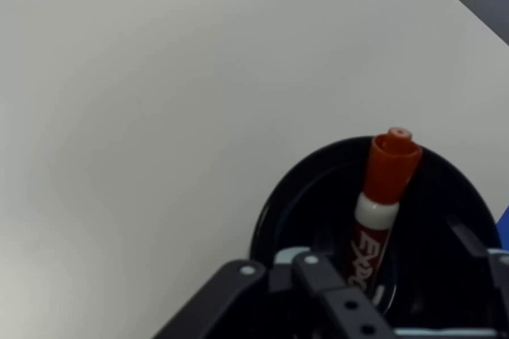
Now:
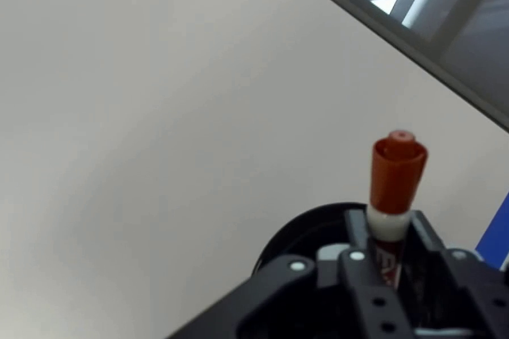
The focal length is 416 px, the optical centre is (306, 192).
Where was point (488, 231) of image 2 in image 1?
out of view
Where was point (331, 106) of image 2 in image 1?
[349, 36]
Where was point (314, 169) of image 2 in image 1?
[325, 109]
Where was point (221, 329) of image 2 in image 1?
on the gripper
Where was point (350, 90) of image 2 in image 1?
[372, 19]
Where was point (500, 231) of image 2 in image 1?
out of view
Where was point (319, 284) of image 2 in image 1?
on the gripper
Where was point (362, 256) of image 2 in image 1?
on the gripper
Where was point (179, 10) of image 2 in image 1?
out of view
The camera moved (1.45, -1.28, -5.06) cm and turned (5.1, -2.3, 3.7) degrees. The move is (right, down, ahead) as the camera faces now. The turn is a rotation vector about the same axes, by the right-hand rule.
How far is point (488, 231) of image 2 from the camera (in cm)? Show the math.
Match in image 1: out of view, so can't triangulate
Depth by eye ≈ 33.6 cm
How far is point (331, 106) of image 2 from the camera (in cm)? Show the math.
Match in image 1: (349, 36)
Lens distortion: small
Without the rotation = (349, 36) rotated by (-5.1, 2.3, -3.7) degrees = (356, 73)
Shift in y = 73 - 106 = -33 px
Pixels from centre = 73 - 192 = -119 px
Depth = (focal length * move down - pixels from centre * move ahead) / shift = (416 * (-1.28) - (-119) * (-5.06)) / (-33) = (-532.48 - 602.14) / (-33) = -1134.62 / (-33) = 34.4 cm
